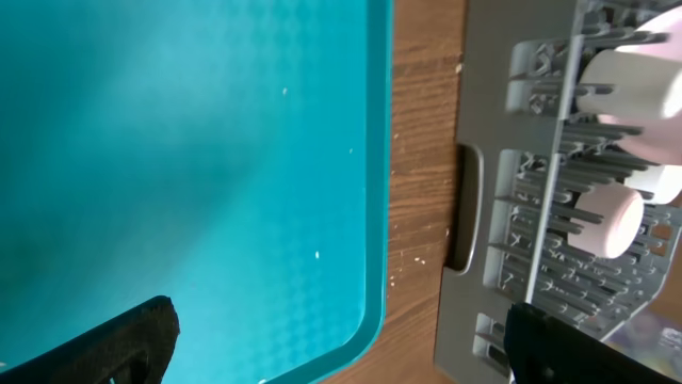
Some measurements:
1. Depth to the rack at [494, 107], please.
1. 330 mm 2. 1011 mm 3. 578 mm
1. 330 mm
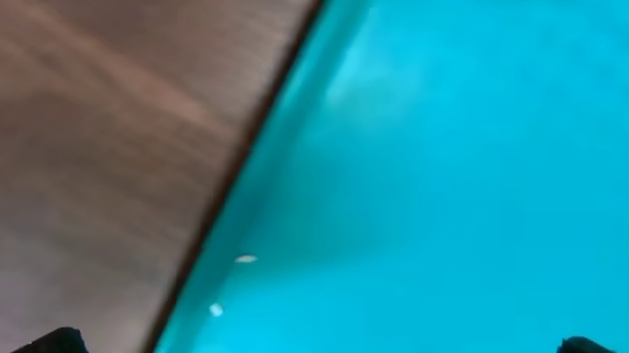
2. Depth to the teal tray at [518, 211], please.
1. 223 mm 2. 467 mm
1. 223 mm
